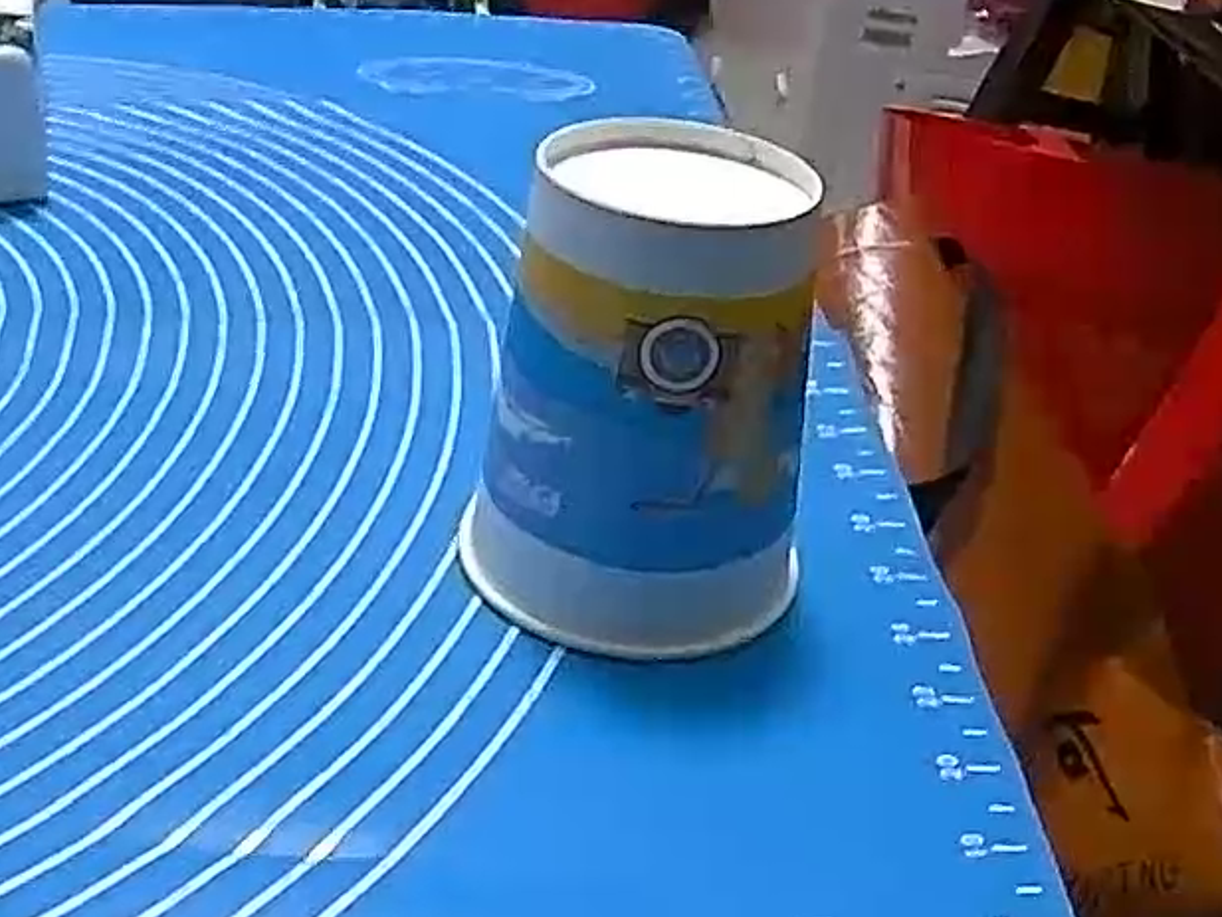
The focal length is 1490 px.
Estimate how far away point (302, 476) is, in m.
0.316
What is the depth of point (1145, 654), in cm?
65.6
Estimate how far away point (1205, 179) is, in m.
0.872
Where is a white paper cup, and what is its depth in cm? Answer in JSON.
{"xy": [636, 504], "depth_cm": 25.6}
